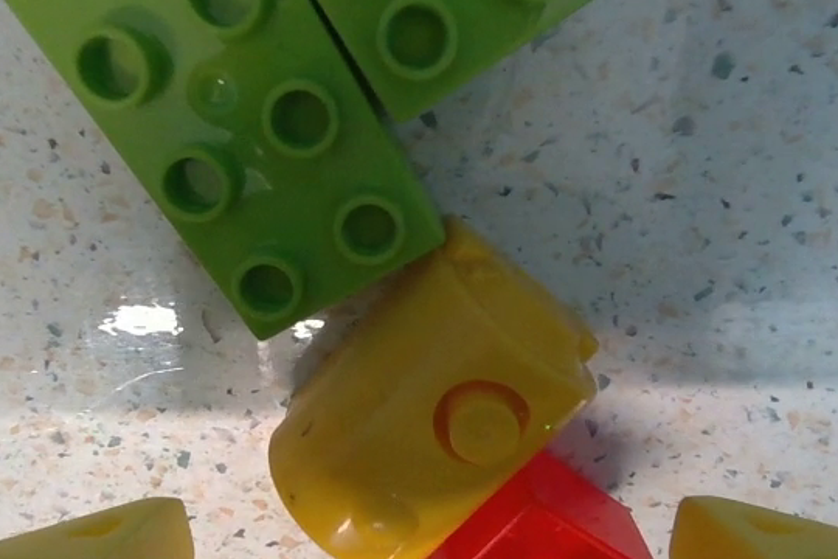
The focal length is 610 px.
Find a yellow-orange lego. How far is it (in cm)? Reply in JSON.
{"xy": [455, 381], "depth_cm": 8.2}
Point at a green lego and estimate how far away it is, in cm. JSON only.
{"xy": [186, 34], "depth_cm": 7.2}
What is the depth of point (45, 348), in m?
0.109
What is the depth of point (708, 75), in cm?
9.5
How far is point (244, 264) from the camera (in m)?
0.080
